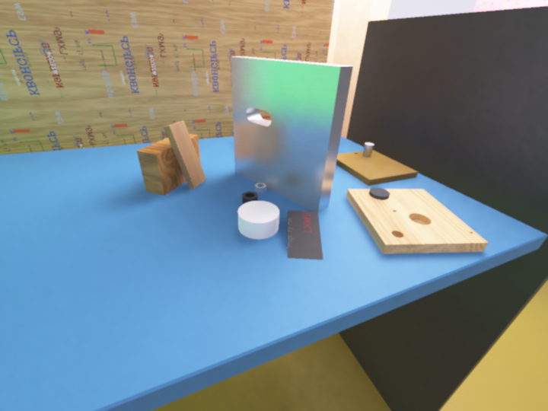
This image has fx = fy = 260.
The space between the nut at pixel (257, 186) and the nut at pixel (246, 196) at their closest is 2.3cm.
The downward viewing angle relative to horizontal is 31 degrees.
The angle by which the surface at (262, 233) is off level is 90 degrees.
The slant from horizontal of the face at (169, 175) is 90 degrees.
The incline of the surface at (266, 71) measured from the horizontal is 90 degrees.
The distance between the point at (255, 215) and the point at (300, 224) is 6.5cm.
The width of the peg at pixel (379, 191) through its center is 3.4cm.
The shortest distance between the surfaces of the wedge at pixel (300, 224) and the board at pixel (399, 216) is 7.4cm.
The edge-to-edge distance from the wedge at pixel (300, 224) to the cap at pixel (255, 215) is 1.2cm.
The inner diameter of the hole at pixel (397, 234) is 1.6cm.
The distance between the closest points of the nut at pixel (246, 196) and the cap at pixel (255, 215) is 2.9cm.
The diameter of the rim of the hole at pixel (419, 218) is 3.1cm.
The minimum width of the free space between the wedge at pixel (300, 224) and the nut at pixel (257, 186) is 9.7cm.
